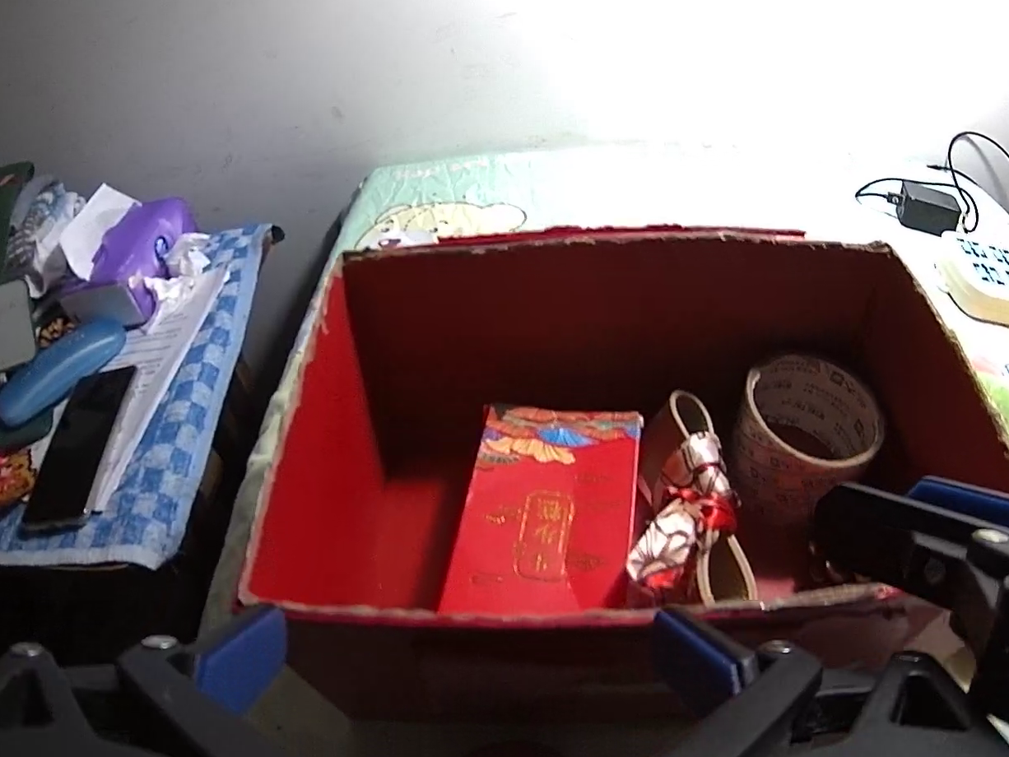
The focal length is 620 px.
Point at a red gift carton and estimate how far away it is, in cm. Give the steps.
Pixel: (545, 533)
Endpoints: (464, 507), (632, 520)
Apparent span = sqrt((632 - 464)^2 + (520 - 507)^2) = 169 px
Real span ≈ 7.7 cm
Depth = focal length * real span / apparent span = 620 * 7.7 / 169 = 28.2 cm
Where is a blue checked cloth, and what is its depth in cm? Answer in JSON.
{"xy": [142, 526], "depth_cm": 37.8}
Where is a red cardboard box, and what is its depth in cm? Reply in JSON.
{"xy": [421, 336], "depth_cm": 32.0}
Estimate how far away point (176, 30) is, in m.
0.476
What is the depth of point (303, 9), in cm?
47.6
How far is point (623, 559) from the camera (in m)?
0.259
